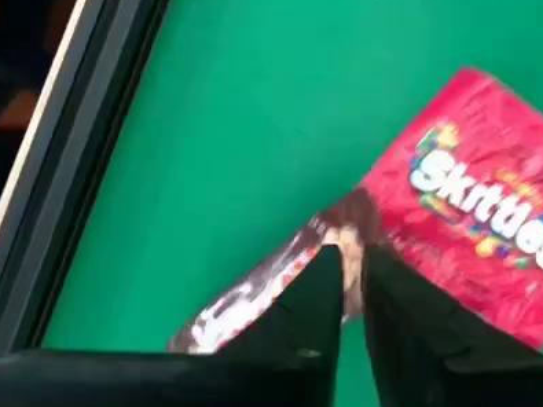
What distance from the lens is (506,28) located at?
0.158 meters

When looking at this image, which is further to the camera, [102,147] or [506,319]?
[102,147]

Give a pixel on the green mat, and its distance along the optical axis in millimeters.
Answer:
(266, 103), 168 millimeters

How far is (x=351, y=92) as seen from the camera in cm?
16.4

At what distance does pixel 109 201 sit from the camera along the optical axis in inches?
6.90

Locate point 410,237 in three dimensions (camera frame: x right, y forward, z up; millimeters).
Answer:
(49, 156, -12)

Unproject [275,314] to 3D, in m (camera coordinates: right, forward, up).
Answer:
(0.001, 0.071, -0.017)

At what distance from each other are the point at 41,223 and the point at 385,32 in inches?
5.69

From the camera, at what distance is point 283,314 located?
0.231 feet

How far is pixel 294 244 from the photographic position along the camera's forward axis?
0.155 meters

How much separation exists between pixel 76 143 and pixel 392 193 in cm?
11.6

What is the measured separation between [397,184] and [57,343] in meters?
0.142

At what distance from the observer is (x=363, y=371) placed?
161mm

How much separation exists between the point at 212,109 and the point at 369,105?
5.9cm

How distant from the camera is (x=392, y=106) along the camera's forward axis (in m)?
0.162

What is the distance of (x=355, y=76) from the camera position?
6.47 inches
